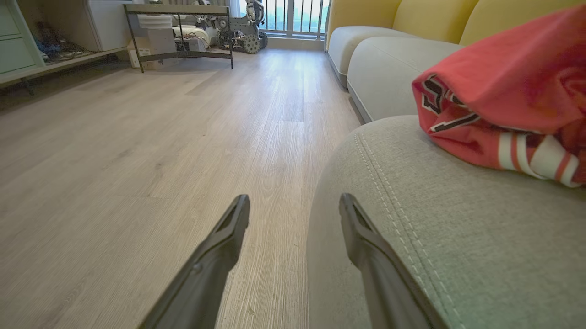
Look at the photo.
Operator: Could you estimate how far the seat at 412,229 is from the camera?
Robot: About 138 millimeters.
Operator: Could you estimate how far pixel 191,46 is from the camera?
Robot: About 2317 millimeters.
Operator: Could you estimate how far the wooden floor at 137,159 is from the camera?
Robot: About 796 millimeters.
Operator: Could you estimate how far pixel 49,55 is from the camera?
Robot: About 1335 millimeters.
